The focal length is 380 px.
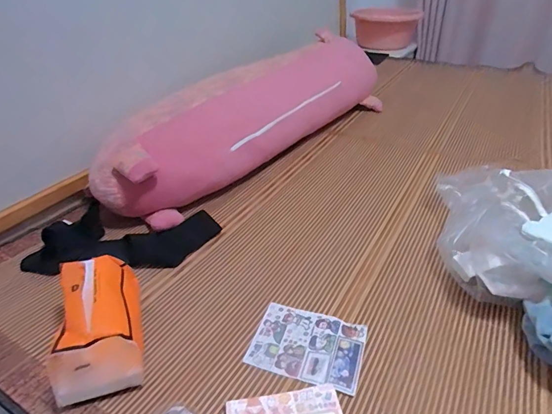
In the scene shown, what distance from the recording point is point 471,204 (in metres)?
0.62

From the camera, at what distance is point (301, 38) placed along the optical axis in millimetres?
1677

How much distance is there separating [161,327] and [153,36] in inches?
37.31

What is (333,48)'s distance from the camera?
109.8 centimetres

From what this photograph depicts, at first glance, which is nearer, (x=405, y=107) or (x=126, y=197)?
(x=126, y=197)

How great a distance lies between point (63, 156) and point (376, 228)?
3.105ft

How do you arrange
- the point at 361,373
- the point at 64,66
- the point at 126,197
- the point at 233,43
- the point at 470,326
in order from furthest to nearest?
the point at 233,43 → the point at 64,66 → the point at 126,197 → the point at 470,326 → the point at 361,373

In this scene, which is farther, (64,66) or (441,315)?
(64,66)

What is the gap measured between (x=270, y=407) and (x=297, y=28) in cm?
157.5

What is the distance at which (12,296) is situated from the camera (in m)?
0.56

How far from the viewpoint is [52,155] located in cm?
111.3

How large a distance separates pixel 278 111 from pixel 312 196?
8.50 inches

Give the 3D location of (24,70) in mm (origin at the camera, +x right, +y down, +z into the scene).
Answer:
(-518, -281, 789)

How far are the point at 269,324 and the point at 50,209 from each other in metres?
0.49

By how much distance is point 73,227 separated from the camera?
0.68 meters

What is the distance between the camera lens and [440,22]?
73.17 inches

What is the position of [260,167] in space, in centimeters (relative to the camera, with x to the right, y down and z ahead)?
(-3.6, -9.0, 86.5)

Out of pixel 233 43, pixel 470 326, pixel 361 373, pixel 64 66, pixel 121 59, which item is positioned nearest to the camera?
pixel 361 373

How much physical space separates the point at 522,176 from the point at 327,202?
1.114 feet

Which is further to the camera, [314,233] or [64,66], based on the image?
[64,66]

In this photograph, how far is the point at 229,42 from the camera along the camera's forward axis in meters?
1.48

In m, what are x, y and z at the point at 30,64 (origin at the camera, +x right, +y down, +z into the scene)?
(-0.515, -0.300, 0.805)

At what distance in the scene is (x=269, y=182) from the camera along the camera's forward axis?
823mm
